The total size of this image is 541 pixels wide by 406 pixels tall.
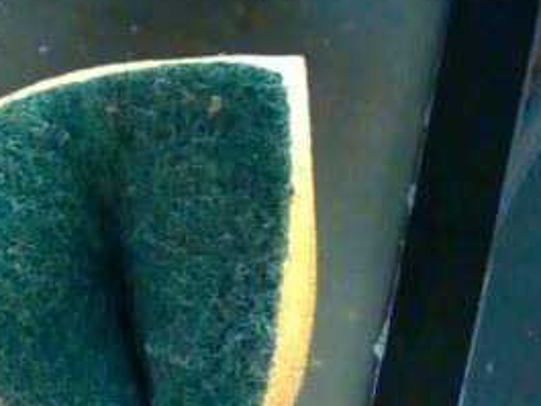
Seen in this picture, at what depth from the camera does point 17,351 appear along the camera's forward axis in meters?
0.07

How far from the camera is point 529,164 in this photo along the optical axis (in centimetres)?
21.4

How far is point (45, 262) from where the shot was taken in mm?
75

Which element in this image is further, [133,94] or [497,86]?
[497,86]

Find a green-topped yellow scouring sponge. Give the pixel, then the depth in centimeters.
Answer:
(115, 260), 7.8 centimeters

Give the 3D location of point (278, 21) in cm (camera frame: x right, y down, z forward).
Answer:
(0.1, -5.2, 19.6)

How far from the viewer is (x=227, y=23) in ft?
0.63

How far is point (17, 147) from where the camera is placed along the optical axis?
0.07m

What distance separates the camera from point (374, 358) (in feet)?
0.66

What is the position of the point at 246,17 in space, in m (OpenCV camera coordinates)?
(-0.008, -0.053, 0.194)

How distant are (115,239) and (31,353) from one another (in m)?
0.02

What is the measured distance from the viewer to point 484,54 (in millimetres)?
189

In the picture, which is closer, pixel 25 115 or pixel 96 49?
pixel 25 115

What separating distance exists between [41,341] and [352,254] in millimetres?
136

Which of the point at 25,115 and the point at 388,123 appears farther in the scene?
the point at 388,123

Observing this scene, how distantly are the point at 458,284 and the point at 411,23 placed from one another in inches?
3.09

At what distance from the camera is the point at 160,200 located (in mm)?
75
